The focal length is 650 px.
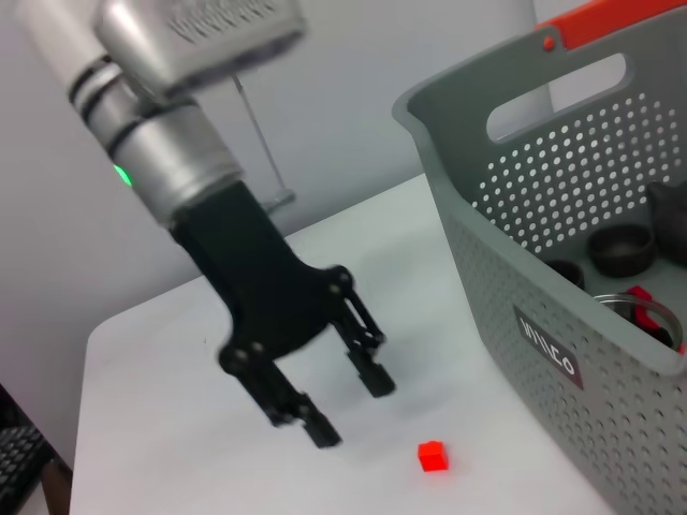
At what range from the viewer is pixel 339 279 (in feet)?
1.245

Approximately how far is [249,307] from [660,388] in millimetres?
202

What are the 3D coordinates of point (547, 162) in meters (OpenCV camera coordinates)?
(0.143, -0.071, 0.472)

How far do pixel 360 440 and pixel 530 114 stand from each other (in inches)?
19.74

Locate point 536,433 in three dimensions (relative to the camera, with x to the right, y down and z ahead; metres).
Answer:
(0.115, 0.108, 0.406)

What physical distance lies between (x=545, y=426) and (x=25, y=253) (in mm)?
581

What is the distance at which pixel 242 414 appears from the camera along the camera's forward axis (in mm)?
519

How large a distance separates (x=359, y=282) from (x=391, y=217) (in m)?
0.119

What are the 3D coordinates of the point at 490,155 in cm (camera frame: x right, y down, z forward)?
(9.8, -7.4, 45.5)

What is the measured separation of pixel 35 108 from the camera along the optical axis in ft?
2.139

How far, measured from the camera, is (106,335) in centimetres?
70.6

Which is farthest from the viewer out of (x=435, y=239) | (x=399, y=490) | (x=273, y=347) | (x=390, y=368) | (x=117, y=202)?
(x=117, y=202)

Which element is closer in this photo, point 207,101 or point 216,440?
point 216,440

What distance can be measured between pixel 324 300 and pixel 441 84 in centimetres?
16.4

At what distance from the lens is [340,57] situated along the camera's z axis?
0.710 meters

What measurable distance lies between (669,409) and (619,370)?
2.4cm

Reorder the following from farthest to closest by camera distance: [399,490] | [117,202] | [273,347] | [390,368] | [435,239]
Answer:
1. [117,202]
2. [435,239]
3. [390,368]
4. [399,490]
5. [273,347]

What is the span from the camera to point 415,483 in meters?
0.407

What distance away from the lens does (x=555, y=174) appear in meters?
0.478

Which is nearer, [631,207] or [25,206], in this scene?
[631,207]

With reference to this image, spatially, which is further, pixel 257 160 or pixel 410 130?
pixel 257 160

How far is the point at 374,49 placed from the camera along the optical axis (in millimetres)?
715

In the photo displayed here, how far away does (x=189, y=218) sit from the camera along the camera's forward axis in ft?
1.114
